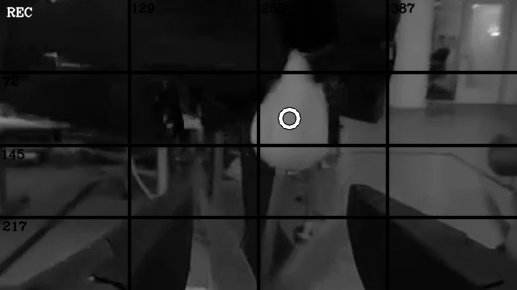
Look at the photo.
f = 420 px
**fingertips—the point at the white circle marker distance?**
roughly 0.043m

